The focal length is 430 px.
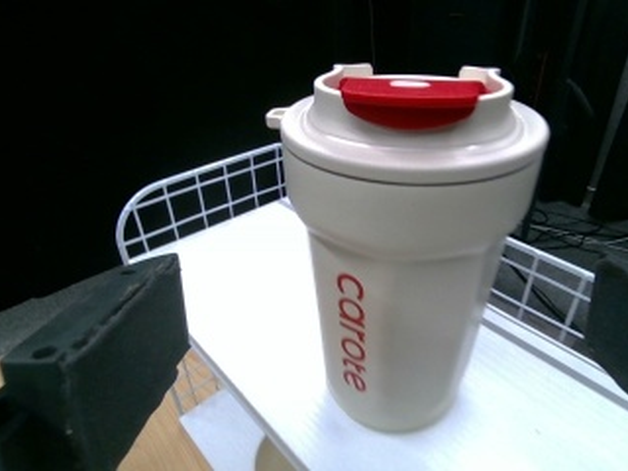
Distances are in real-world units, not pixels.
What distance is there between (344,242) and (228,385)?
0.139m

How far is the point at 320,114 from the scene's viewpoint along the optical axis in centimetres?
13.1

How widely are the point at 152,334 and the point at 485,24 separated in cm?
184.6

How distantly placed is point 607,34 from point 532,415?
1.825m

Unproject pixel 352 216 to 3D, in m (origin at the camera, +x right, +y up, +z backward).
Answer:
(0.012, 0.006, -0.128)

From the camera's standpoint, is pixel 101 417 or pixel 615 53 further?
pixel 615 53

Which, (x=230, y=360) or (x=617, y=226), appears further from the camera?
(x=617, y=226)

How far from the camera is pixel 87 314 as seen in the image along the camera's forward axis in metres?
0.068

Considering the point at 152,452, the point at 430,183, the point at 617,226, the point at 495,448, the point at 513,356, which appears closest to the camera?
the point at 430,183

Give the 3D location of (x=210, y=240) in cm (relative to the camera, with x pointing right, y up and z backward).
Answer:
(-8.1, -0.4, -34.6)

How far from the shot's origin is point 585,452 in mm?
185

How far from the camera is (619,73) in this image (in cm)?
152.7

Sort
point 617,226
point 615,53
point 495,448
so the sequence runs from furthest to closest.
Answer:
point 617,226, point 615,53, point 495,448

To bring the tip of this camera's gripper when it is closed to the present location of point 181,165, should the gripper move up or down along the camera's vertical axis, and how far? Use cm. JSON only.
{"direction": "up", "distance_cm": 21.9}

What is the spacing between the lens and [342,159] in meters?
0.120

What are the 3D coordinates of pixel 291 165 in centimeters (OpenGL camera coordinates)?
(-0.7, 2.2, -13.9)

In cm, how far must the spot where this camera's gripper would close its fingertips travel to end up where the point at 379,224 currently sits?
1.7

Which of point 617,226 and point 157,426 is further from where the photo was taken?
point 617,226

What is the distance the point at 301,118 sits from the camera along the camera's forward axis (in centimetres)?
14.2

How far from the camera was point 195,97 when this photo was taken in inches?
49.70

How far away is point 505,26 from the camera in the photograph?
1538 mm

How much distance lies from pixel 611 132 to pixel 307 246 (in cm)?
182.6

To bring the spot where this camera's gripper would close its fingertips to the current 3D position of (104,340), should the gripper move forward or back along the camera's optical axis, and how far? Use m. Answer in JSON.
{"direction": "back", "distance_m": 0.046}

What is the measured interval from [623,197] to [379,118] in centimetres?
202.1

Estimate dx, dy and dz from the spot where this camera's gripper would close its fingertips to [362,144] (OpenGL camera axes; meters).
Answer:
(-0.003, 0.033, -0.012)

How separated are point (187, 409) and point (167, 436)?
0.098ft

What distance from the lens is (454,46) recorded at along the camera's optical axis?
1.693m
